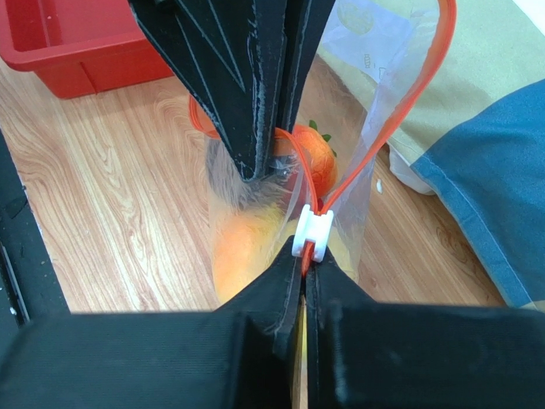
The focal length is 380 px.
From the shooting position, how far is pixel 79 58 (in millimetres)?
376

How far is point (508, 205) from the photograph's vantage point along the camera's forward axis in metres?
0.29

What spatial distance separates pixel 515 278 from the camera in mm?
311

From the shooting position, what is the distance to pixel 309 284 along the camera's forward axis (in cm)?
10.0

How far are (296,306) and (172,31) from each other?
11.3cm

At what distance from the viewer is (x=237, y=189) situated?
0.561 ft

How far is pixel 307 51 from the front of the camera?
130mm

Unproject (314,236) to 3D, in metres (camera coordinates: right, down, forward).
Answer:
(0.013, 0.010, 0.116)

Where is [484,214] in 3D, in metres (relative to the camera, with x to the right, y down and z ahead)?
(0.190, 0.009, 0.322)

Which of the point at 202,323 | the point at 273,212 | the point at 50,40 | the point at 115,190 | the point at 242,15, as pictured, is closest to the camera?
the point at 202,323

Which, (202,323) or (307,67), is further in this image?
(307,67)

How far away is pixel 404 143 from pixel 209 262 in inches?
8.79

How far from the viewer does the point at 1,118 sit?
16.87 inches

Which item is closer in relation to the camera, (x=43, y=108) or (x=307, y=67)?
(x=307, y=67)

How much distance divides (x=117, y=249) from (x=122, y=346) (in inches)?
14.64

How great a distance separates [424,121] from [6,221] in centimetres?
41.3

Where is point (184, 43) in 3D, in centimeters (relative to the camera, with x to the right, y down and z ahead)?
(-3.3, -6.1, 14.6)

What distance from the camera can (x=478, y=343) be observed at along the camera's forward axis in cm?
3.1

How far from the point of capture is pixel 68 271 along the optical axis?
1.212 ft

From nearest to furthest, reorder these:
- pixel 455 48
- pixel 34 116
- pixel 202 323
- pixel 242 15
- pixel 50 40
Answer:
pixel 202 323, pixel 242 15, pixel 455 48, pixel 34 116, pixel 50 40

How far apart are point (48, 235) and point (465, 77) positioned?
1.350 feet

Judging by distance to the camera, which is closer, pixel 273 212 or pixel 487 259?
pixel 273 212

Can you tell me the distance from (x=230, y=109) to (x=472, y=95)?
0.25 m
